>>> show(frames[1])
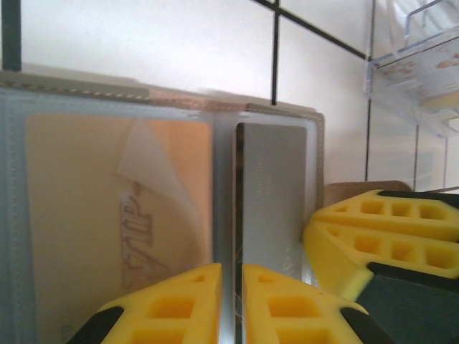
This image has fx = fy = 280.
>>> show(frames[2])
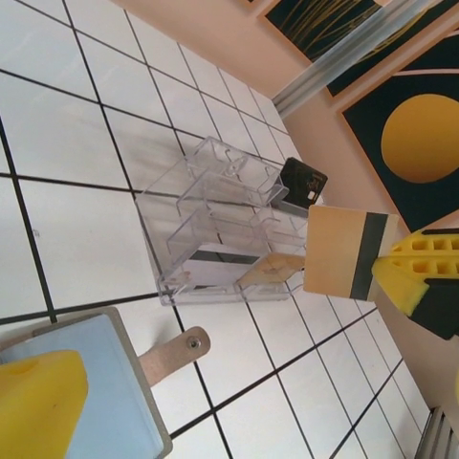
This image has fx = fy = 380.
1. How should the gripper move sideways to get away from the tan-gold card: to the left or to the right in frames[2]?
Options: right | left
left
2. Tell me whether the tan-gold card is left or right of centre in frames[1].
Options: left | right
left
